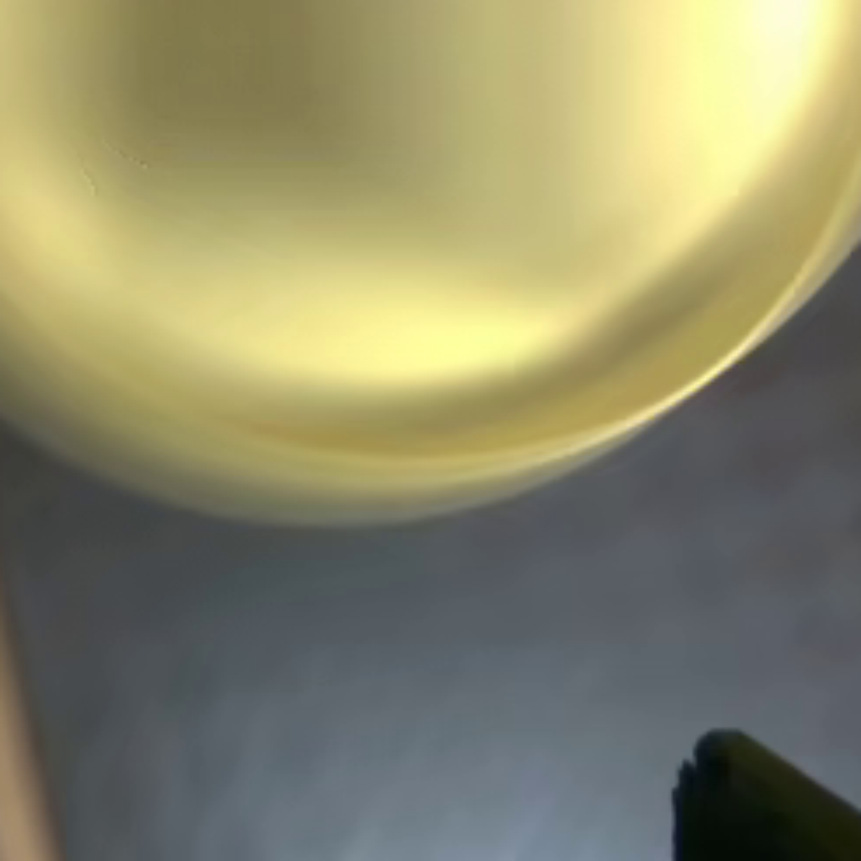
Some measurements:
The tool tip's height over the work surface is 11.6 cm.
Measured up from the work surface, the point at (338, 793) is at 0.0 cm.
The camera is 21.0 cm above the work surface.
